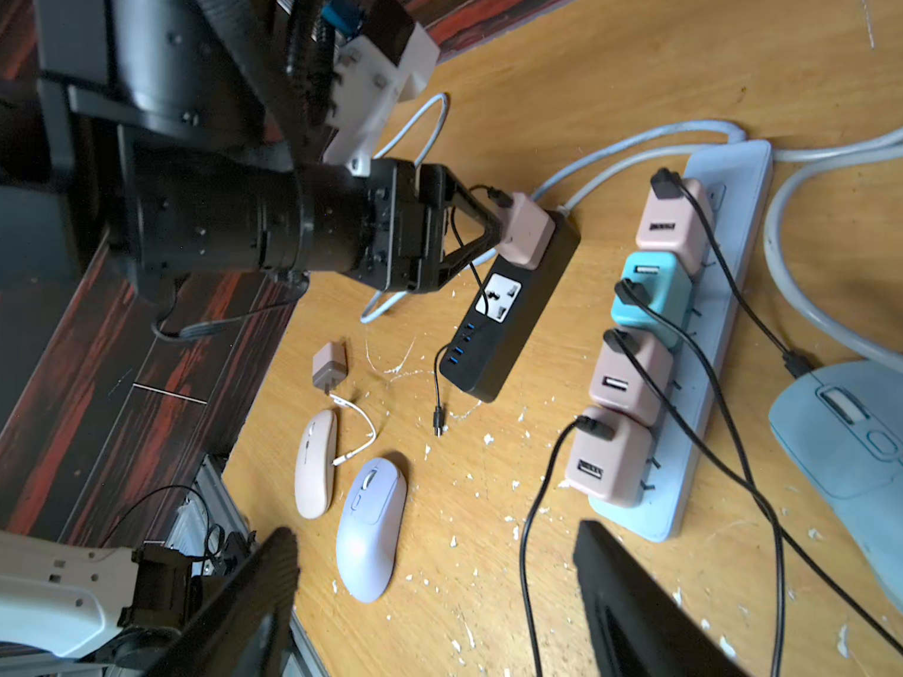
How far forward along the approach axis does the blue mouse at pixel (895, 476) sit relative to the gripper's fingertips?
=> Approximately 5.2 centimeters.
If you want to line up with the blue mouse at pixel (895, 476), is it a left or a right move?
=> Right, as far as I can tell.
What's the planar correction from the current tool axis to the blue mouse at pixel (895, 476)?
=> Move the gripper 17.7 centimeters to the right and 3.3 centimeters down.
